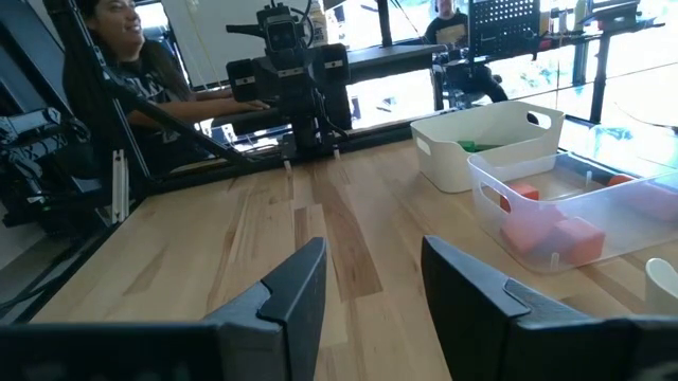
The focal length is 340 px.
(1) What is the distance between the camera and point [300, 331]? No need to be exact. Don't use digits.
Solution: Sixty-nine millimetres
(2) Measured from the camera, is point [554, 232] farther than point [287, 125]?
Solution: Nope
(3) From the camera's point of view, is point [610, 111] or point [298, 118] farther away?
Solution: Point [610, 111]
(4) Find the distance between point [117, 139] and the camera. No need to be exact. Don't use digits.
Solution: Six hundred seventy millimetres
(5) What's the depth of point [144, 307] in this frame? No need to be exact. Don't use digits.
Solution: Three hundred eighty-two millimetres
